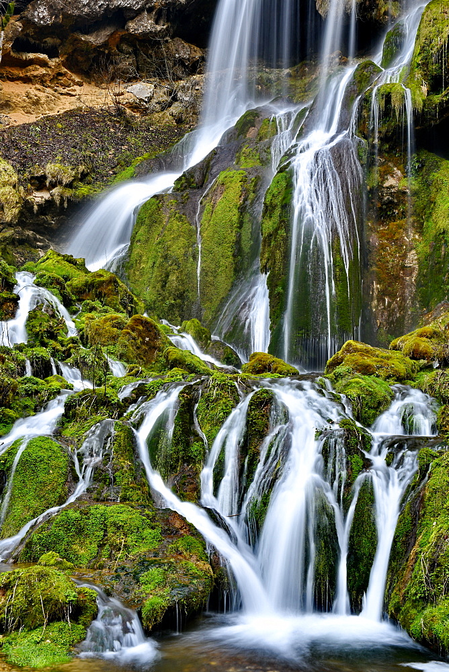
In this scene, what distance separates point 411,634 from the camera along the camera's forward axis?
19.2 feet

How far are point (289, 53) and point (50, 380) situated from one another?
2719 centimetres

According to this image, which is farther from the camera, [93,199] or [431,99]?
[93,199]

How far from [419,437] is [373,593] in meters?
2.39

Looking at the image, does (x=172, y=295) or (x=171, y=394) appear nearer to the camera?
(x=171, y=394)

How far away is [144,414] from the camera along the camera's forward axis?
9.96 metres

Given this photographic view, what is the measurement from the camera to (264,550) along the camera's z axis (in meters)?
7.56

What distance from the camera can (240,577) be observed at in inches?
280

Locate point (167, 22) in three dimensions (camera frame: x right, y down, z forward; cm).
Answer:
(-342, -1867, 3272)

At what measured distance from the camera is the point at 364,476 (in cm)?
763

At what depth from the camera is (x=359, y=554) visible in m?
7.09

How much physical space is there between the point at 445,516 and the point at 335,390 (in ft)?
16.1

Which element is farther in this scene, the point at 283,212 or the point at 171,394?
the point at 283,212

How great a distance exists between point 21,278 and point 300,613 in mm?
13902

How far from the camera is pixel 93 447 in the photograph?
871cm

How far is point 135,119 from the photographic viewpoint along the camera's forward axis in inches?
1321

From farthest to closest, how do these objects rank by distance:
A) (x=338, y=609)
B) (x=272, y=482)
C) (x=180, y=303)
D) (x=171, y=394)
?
(x=180, y=303) → (x=171, y=394) → (x=272, y=482) → (x=338, y=609)

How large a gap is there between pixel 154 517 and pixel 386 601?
3065 mm

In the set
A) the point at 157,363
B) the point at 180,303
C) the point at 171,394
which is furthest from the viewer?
the point at 180,303

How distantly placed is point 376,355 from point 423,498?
237 inches

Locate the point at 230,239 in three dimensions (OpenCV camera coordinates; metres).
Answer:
(0.21, -3.54, 20.14)

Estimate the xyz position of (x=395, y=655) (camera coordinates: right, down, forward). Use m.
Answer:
(1.73, 3.23, 5.55)

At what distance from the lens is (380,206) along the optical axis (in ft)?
58.9
